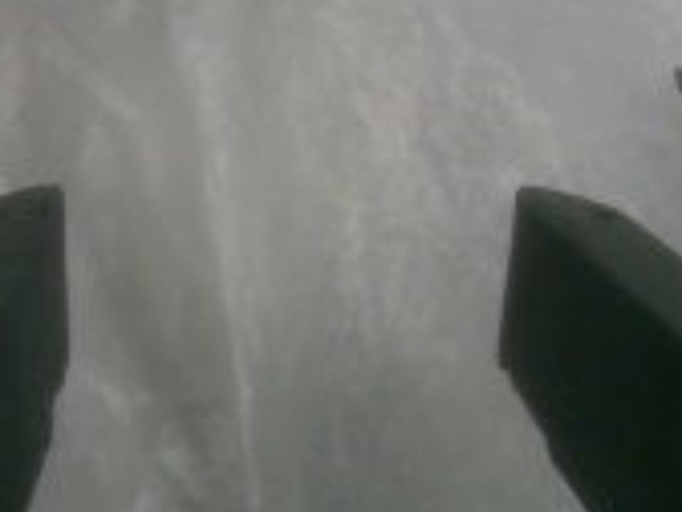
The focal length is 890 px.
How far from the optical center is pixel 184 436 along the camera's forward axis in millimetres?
124

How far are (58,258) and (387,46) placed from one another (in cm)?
7.5

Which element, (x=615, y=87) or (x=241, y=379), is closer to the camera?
(x=241, y=379)

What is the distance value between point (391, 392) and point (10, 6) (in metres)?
0.086

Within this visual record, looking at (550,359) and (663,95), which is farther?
(663,95)

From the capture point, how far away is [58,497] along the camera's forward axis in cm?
11.9

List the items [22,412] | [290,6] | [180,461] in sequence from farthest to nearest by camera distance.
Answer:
1. [290,6]
2. [180,461]
3. [22,412]

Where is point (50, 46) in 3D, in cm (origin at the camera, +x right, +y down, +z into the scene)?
(-4.7, -3.4, 13.6)

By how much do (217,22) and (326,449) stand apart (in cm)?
7.0

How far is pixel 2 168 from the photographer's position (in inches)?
5.09

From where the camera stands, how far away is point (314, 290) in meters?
0.134

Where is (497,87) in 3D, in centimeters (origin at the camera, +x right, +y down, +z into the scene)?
(2.5, -2.8, 15.0)

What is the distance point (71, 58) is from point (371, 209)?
5.4cm

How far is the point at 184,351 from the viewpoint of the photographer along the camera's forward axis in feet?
0.419

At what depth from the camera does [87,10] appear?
0.139 meters

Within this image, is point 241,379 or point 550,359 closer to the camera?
point 550,359

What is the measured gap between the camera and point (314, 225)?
0.450 ft

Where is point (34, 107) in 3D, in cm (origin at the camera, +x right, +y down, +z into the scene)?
(-4.8, -2.3, 13.3)

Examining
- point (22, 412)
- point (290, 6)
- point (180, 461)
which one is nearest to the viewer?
point (22, 412)

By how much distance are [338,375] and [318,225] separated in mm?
23

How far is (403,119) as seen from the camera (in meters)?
0.145

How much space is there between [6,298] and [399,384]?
7.1 cm

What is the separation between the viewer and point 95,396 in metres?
0.123
